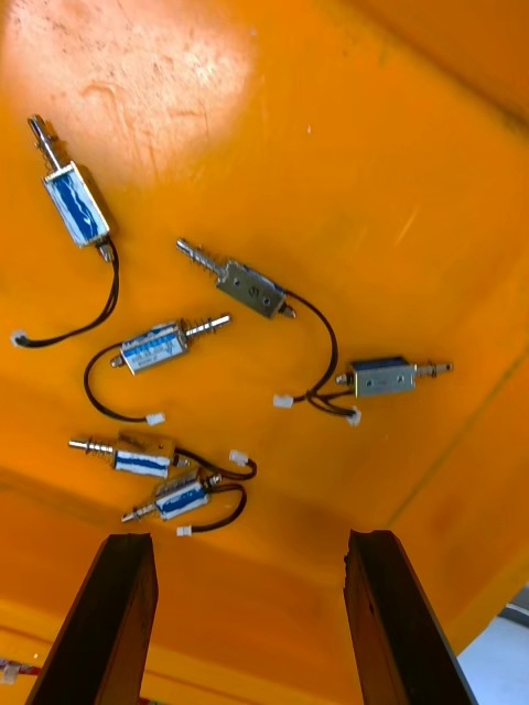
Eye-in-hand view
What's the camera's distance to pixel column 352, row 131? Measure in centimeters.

It's 18.6 cm away.

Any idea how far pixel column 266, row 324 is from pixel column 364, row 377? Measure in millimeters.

Around 53 mm, point to point.

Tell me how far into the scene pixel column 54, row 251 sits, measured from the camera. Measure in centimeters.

About 19.6 cm.

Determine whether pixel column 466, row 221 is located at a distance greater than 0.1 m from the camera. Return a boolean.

True

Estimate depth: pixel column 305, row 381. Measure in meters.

Maybe 0.225 m.

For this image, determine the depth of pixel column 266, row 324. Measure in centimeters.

I'd say 21.3 cm.

